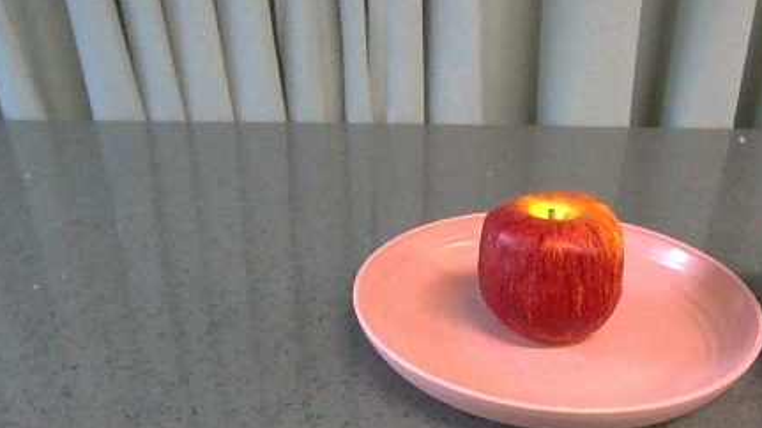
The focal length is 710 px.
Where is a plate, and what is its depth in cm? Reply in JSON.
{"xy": [681, 338], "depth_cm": 34.8}
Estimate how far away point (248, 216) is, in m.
0.497
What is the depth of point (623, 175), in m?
0.592
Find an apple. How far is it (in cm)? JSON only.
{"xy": [552, 246], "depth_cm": 30.8}
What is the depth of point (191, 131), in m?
0.683
